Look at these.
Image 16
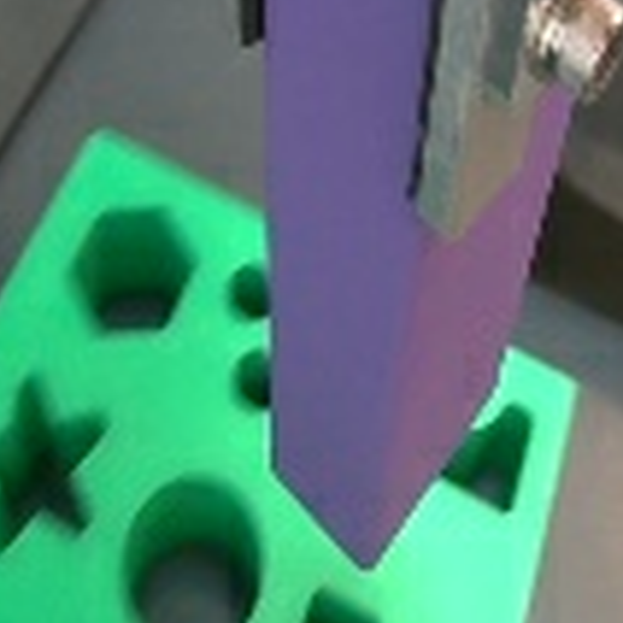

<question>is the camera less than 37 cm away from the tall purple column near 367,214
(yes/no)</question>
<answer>Yes</answer>
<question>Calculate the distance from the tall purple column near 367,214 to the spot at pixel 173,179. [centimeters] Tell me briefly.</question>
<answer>approx 26.3 cm</answer>
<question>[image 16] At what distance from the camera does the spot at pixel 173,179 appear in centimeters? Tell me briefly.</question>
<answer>41.2 cm from the camera.</answer>
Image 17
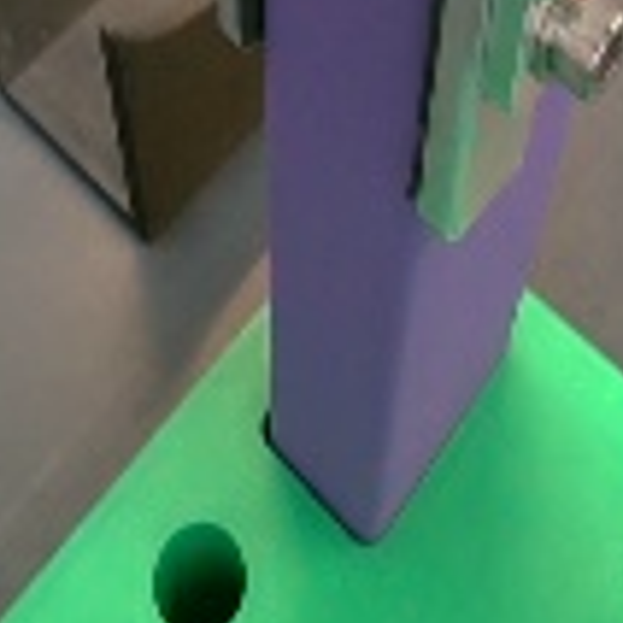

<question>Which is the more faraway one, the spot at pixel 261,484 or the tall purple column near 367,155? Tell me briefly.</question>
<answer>The spot at pixel 261,484 is deeper.</answer>
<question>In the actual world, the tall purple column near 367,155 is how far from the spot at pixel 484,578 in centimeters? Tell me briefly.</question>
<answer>Straight line: 10.3 cm.</answer>
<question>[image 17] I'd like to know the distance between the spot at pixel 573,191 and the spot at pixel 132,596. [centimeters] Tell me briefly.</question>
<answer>It comes to 19.8 cm.</answer>
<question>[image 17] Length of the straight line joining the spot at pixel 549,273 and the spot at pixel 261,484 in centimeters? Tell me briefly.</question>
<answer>Straight line: 13.6 cm.</answer>
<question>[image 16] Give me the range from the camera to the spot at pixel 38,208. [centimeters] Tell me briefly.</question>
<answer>45.9 cm.</answer>
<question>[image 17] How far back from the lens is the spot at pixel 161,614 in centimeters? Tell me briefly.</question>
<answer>22.7 cm.</answer>
